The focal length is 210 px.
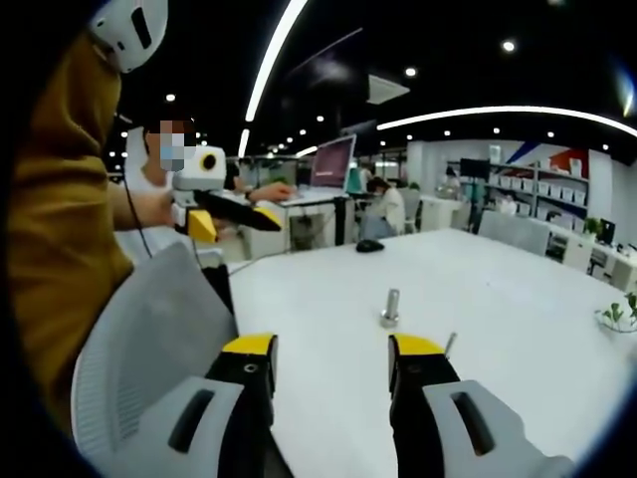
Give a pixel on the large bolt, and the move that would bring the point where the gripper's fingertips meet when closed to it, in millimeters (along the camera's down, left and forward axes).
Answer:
[390, 307], offset (44, -103, 199)

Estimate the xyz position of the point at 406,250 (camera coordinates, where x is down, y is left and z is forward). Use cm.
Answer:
(2.7, -29.5, 72.8)

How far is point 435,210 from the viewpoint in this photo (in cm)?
239.8

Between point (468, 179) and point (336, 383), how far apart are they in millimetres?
3025

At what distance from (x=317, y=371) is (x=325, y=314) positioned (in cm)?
13.7

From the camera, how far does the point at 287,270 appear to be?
555 millimetres

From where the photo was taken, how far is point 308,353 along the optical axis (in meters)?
0.279

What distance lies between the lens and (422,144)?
13.649 feet

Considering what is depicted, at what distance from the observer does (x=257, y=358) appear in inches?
3.14

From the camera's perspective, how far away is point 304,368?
24.9 cm

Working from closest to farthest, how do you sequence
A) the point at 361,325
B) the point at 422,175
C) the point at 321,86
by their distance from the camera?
the point at 361,325
the point at 321,86
the point at 422,175

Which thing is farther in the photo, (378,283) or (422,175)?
(422,175)

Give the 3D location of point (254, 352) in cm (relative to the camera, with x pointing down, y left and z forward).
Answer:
(5.0, 3.3, 8.4)

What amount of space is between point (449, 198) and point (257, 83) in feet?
10.930

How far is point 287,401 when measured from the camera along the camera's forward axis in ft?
0.639

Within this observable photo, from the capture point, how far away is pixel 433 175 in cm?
415.7

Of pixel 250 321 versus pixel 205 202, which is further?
pixel 250 321

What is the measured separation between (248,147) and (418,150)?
4031mm
